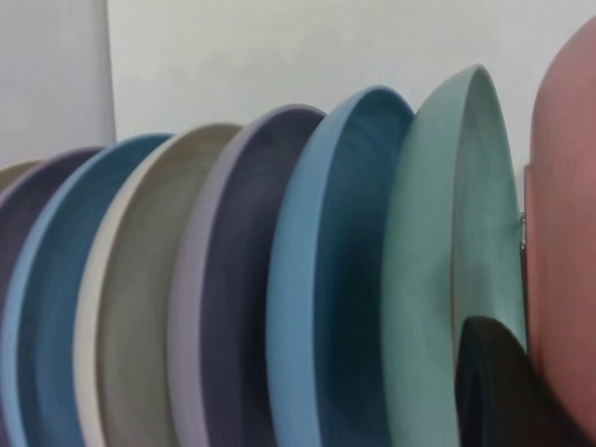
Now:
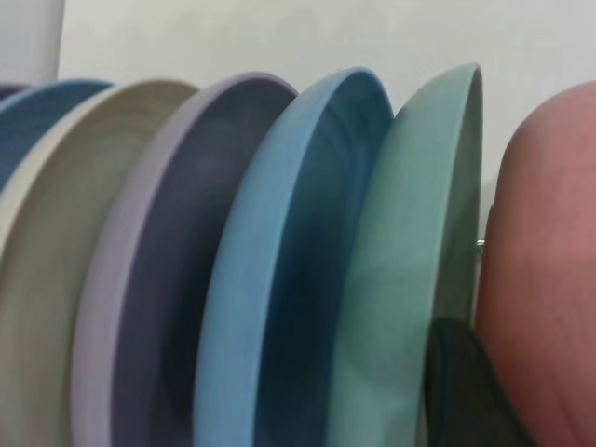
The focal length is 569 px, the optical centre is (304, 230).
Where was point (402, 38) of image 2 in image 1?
[416, 37]
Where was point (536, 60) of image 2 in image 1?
[548, 34]
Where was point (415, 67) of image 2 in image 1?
[432, 61]
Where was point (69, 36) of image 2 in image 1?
[118, 91]
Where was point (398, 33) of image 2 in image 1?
[411, 33]
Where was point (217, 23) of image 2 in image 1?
[244, 55]
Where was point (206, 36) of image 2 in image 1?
[236, 69]
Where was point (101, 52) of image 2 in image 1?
[147, 100]
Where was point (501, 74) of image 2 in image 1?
[515, 53]
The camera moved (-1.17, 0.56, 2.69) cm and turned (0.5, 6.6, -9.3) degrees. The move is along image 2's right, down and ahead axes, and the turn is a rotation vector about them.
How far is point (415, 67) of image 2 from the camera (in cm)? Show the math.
In image 1: (432, 61)
Lens distortion: small
Without the rotation = (432, 61) rotated by (-0.5, -6.6, 9.3) degrees = (389, 87)
Shift in x = 389 - 415 = -26 px
Pixels from centre = 389 - 304 = 85 px
Depth = (focal length * move right - pixels from centre * move ahead) / shift = (569 * (-1.17) - 85 * 2.69) / (-26) = (-665.73 - 228.65) / (-26) = -894.38 / (-26) = 34.4 cm
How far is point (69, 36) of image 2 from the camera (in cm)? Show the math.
In image 1: (118, 91)
Lens distortion: small
Without the rotation = (118, 91) rotated by (-0.5, -6.6, 9.3) degrees = (69, 55)
Shift in y = 55 - 36 = 19 px
Pixels from centre = 55 - 230 = -175 px
Depth = (focal length * move down - pixels from centre * move ahead) / shift = (569 * 0.56 - (-175) * 2.69) / 19 = (318.64 - (-470.75)) / 19 = 789.39 / 19 = 41.5 cm
